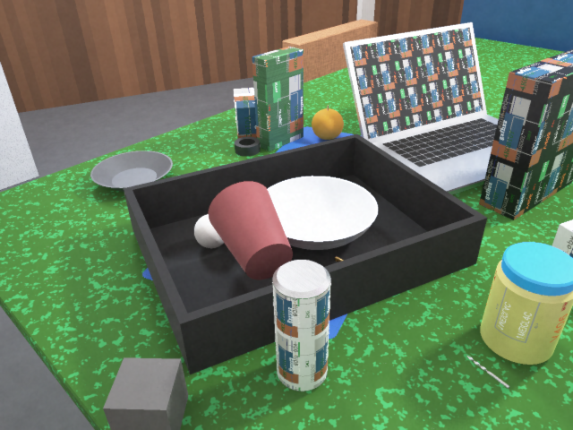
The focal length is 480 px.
**Question:** Find the depth of the jar at (x=528, y=303).
**Answer:** 46.8 centimetres, roughly.

**Question:** Find the depth of the box at (x=532, y=138).
**Answer:** 67.3 centimetres, roughly.

**Question:** Find the depth of the laptop at (x=424, y=102).
**Answer:** 100.2 centimetres, roughly.

**Question:** Find the depth of point (x=440, y=79).
**Answer:** 101.4 centimetres, roughly.

**Question:** Find the depth of the cube at (x=147, y=395).
**Answer:** 42.8 centimetres, roughly.

**Question:** Find the depth of point (x=406, y=145).
**Answer:** 94.4 centimetres, roughly.

**Question:** Depth estimate for point (x=115, y=417), please.
**Answer:** Maybe 42.5 centimetres.

